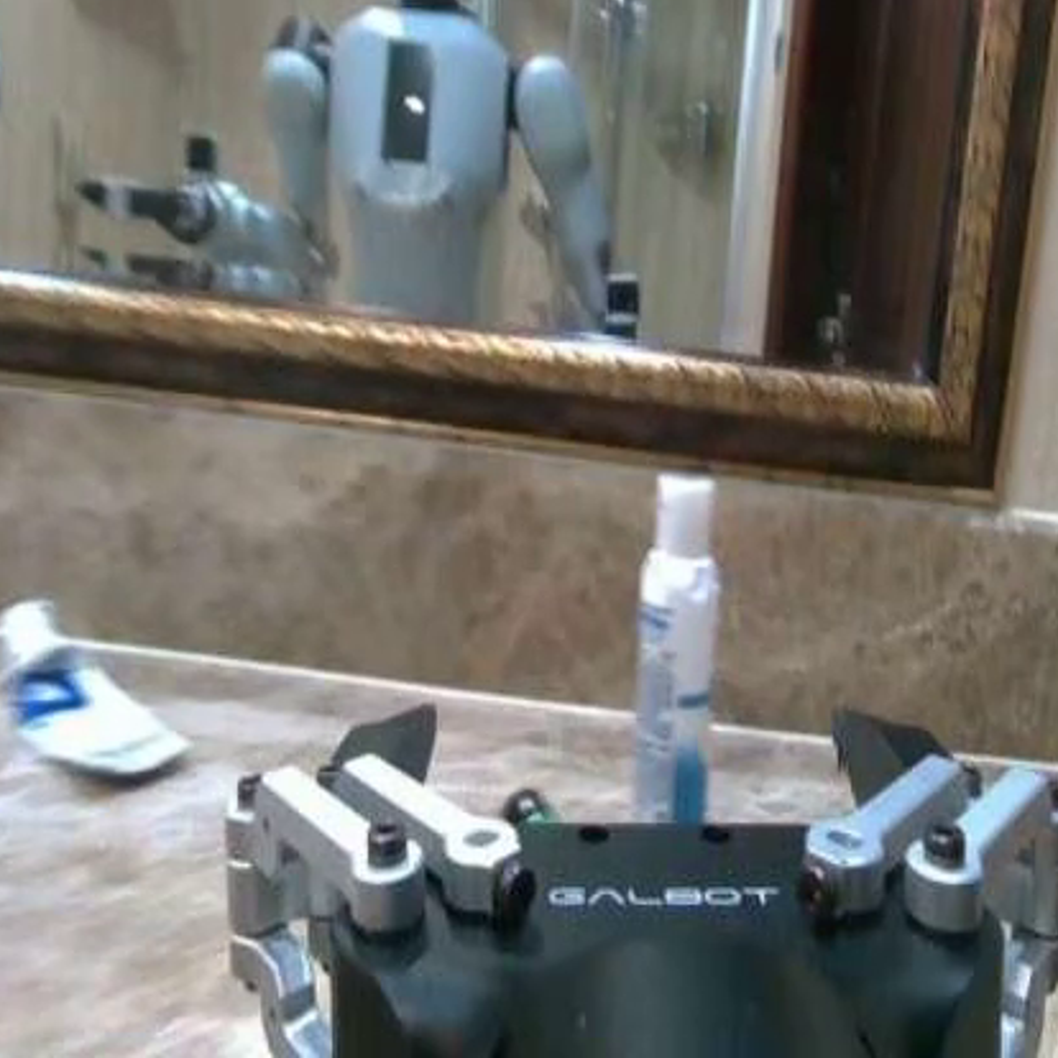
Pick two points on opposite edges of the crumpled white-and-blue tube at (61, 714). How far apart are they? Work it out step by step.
Actual span ≈ 5.7 cm
Edges: (31, 745), (103, 673)
Span in pixels = √((103 − 31)² + (745 − 673)²) = 102 px
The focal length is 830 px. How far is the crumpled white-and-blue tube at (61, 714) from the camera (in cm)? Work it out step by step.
Depth = focal length × actual span ÷ span in pixels = 830 × 5.7 ÷ 102 = 46.4 cm
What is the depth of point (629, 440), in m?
0.52
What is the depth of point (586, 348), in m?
0.51
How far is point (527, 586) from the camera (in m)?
0.54
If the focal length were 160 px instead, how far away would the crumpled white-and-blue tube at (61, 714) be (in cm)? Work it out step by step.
Depth = focal length × actual span ÷ span in pixels = 160 × 5.7 ÷ 102 = 8.9 cm
